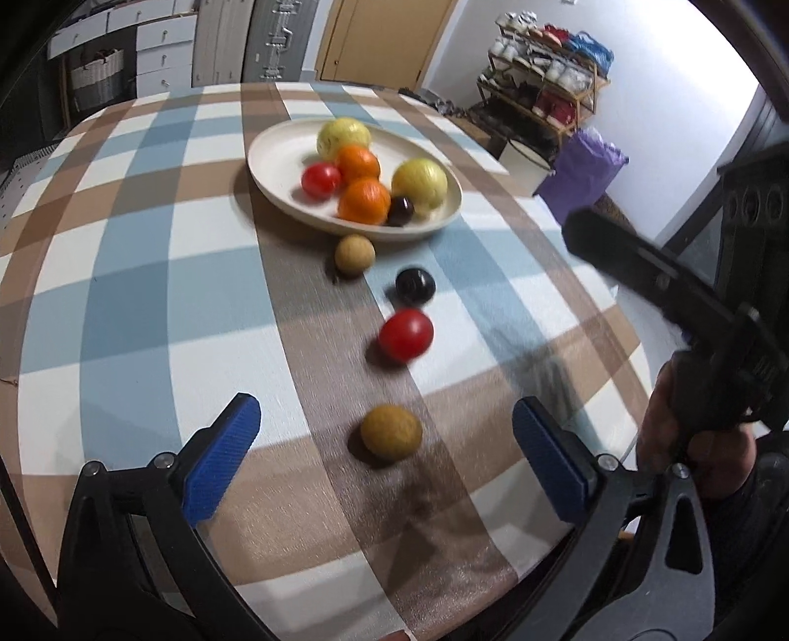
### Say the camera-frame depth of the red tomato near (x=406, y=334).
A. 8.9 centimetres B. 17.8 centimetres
B

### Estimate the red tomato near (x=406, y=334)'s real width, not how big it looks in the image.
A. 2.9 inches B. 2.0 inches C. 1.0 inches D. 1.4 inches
D

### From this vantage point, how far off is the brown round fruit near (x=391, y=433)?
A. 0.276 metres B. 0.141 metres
B

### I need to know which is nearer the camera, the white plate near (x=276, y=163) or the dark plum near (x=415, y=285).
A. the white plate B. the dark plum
B

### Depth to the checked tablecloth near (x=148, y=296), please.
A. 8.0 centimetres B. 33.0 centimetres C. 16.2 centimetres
C

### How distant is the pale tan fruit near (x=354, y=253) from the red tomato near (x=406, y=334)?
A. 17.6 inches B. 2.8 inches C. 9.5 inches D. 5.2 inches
B

